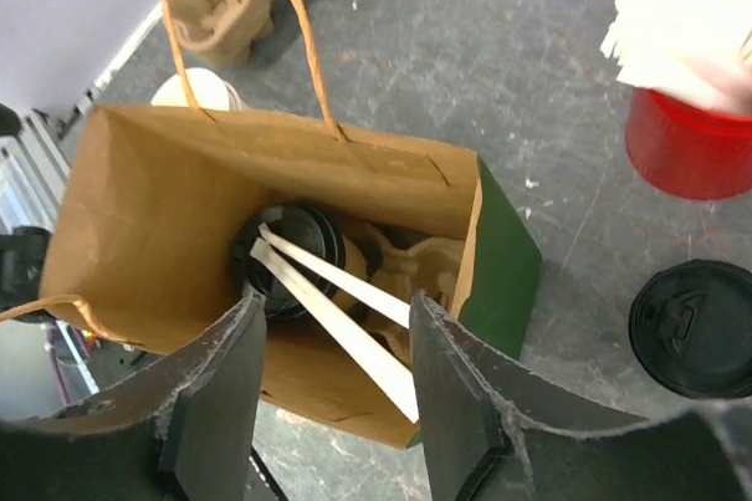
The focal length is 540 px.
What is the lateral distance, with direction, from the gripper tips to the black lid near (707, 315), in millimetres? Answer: My estimate is 251 millimetres to the right.
